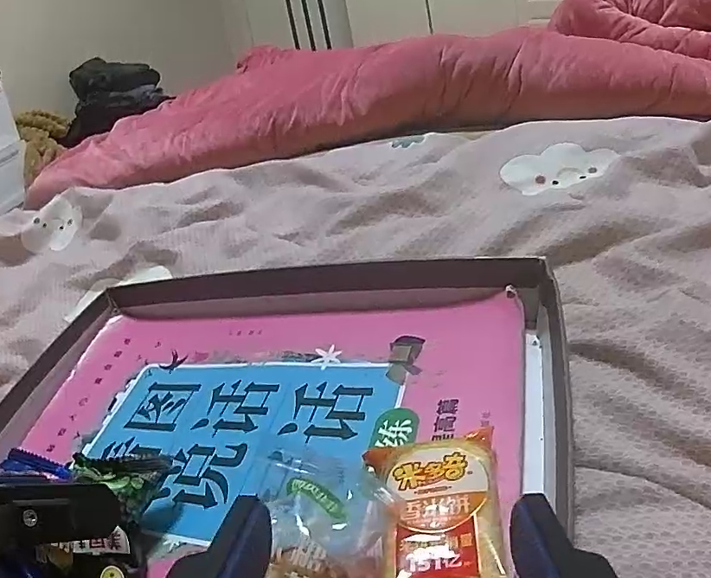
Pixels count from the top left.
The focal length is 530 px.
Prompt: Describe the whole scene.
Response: A shallow box sits on a bed with a pale pink, cloud-patterned cover. Inside it are a pink and blue book with Chinese writing and several packaged snacks. A rumpled pink quilt lies behind it, with some dark folded fabric off to the left.

Prompt: Give me the direct distance from the candy bag at [315, 568] to the spot at [454, 131].
Response: 65.1 cm

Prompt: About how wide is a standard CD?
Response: A standard CD is about 12 centimetres across.

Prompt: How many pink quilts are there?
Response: Just one.

Prompt: Is the spot at [278, 558] nearer the camera than the spot at [454, 131], or is it the reverse?
Response: The spot at [278, 558]

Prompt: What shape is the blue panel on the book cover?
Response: The blue panel is rectangular.

